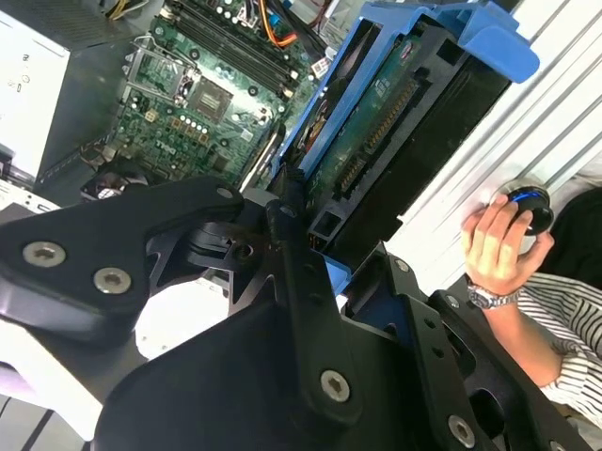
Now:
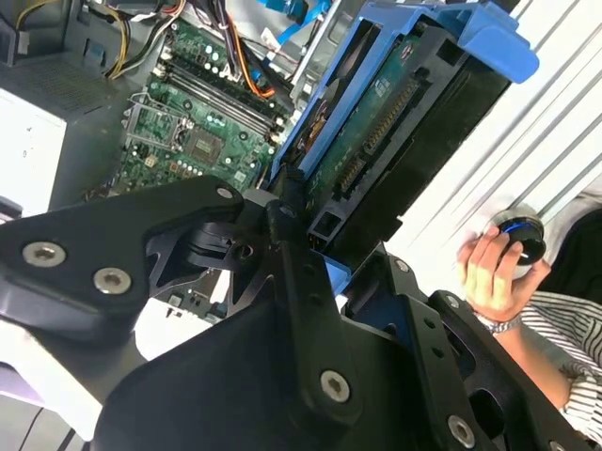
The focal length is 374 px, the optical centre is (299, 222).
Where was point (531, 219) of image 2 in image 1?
[539, 188]
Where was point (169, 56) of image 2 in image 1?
out of view
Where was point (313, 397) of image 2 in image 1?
on the gripper
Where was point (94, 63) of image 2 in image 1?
[92, 2]
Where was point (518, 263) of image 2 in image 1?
[525, 233]
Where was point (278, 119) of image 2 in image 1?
[293, 72]
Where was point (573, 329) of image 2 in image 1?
[561, 308]
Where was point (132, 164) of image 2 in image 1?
[130, 119]
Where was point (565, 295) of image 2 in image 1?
[556, 275]
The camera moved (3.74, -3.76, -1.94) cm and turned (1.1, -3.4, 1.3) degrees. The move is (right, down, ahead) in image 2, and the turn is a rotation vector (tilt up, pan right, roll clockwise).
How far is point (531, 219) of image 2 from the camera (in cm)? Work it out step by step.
Match in image 1: (539, 188)
Lens distortion: small
Without the rotation = (539, 188) rotated by (-1.1, 3.4, -1.3) degrees = (570, 188)
Parallax in x = 570 − 531 = 39 px
Pixels from centre = 570 − 299 = 271 px
Depth = (focal length × move right − pixels from centre × move ahead) ÷ parallax = (374 × 3.74 − 271 × (-1.94)) ÷ 39 = (1398.76 − (-525.74)) ÷ 39 = 1924.5 ÷ 39 = 49.3 cm
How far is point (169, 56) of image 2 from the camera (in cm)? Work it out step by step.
Match in image 1: out of view, so can't triangulate
Depth by eye ≈ 40.4 cm
